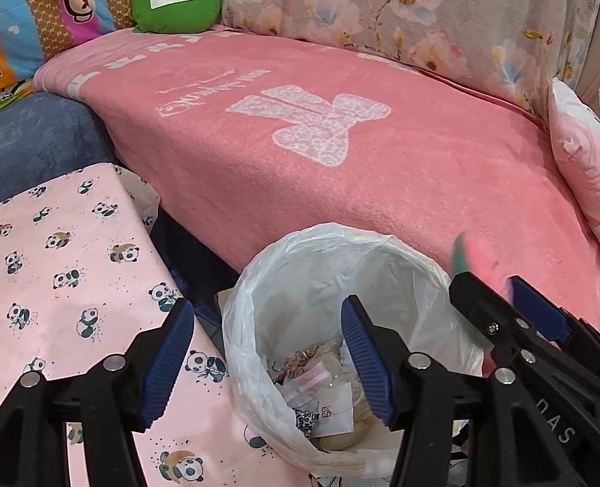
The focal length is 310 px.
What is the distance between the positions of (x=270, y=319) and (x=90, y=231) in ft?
0.832

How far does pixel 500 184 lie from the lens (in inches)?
16.79

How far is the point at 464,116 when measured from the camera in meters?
0.585

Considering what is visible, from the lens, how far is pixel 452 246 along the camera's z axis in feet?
1.088

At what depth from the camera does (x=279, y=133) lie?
0.416 m

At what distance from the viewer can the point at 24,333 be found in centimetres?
21.2

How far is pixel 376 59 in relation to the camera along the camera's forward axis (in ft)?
2.601

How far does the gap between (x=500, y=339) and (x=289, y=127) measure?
0.402 m

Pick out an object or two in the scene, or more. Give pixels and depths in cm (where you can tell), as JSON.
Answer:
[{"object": "white plastic bag", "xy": [264, 296]}, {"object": "green round pillow", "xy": [173, 1], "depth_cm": 80.5}, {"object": "pink pillow", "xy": [595, 175]}, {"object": "plush", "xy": [472, 256]}, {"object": "pink blanket", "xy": [339, 145], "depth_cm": 42.5}]

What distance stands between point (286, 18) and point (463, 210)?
0.928m

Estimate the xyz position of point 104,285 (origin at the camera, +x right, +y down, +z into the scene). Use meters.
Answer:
(-0.201, 0.048, 0.274)

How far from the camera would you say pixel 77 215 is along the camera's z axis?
1.079 feet

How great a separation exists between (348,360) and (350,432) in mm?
118

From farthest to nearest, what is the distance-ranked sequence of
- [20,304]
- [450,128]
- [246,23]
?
[246,23], [450,128], [20,304]

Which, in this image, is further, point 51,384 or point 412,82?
point 412,82

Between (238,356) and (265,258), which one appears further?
(265,258)

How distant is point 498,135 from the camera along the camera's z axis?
0.551m

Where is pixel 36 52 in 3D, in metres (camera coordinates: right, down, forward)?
(-0.827, -0.604, 0.566)
